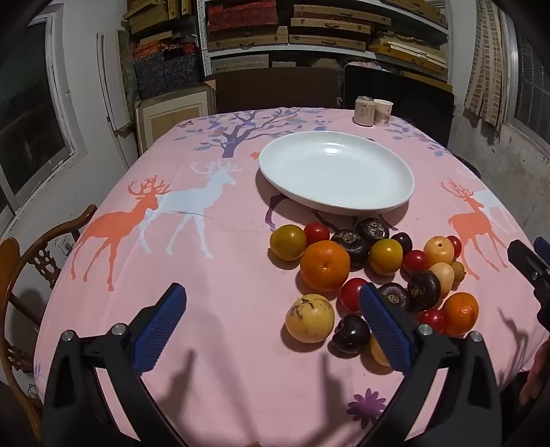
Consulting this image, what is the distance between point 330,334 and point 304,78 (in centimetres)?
148.2

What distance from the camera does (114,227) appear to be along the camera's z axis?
0.852 feet

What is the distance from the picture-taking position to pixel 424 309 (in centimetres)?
14.9

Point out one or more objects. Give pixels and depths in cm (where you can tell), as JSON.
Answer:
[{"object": "white plate", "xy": [378, 203]}, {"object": "pale yellow fruit", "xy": [309, 318], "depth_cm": 14.2}, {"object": "counter", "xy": [223, 361], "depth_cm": 14.7}, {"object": "large orange", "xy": [325, 265], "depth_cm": 17.6}, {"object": "dark round fruit", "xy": [351, 334], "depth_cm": 14.1}]

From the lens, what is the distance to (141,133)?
127.6cm

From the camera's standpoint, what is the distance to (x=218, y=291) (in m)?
0.198

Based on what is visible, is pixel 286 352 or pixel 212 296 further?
pixel 212 296

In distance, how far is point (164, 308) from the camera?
0.268ft

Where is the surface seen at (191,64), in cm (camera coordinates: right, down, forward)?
(-58.7, -118.5, 111.8)

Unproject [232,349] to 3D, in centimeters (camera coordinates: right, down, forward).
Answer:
(-3.4, 10.5, 15.6)

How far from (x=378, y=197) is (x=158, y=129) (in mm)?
1555

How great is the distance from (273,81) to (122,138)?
3.820 ft

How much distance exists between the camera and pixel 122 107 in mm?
1101

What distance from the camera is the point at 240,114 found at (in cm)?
65.4

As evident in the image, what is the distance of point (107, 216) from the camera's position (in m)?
0.278

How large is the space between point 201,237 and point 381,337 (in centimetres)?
22.3

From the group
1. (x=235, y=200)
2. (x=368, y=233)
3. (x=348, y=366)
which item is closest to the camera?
(x=348, y=366)

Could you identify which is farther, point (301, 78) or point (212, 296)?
point (301, 78)
